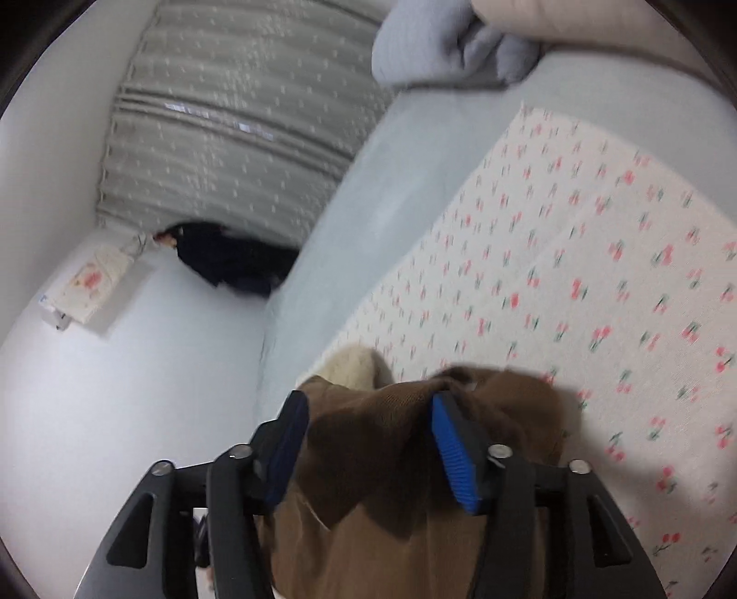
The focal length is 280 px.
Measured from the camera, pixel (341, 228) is 3ft away.
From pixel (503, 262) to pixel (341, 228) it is 2ft.
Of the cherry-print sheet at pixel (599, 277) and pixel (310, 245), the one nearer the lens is the cherry-print sheet at pixel (599, 277).
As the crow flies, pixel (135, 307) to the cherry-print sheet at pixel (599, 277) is 8ft.
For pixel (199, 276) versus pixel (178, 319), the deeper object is pixel (199, 276).
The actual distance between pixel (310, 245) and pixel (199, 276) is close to 5ft.
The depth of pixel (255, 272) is 7ft.
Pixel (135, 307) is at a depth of 5ft.
